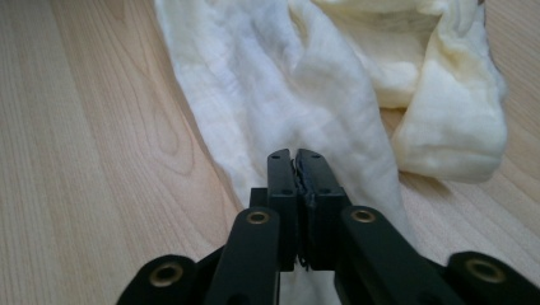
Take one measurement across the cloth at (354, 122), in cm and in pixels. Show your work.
True size ≈ 12.2 cm
Edge pixels: (198, 122), (503, 122)
Size in the image = 503 − 198 = 305 px
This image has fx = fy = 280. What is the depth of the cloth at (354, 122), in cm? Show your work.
Distance = focal length × true size ÷ size in the image = 280 × 12.2 ÷ 305 = 11.2 cm
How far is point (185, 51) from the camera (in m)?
0.147
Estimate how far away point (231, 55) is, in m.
0.138
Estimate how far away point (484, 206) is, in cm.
11.1
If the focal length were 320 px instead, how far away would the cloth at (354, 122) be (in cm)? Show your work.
Distance = focal length × true size ÷ size in the image = 320 × 12.2 ÷ 305 = 12.8 cm
